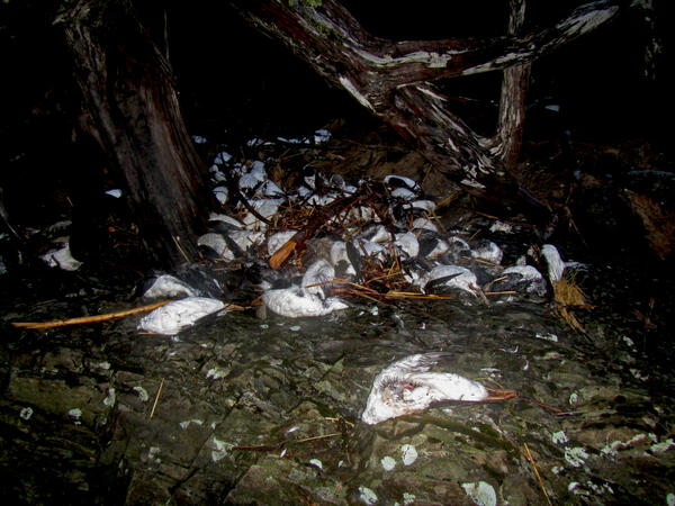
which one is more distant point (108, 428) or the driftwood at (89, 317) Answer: the driftwood at (89, 317)
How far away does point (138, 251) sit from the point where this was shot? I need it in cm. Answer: 150 cm
